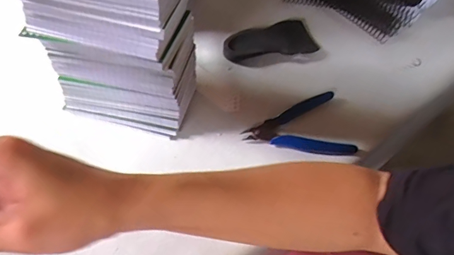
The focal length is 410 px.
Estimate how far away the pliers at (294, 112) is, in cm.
45.7
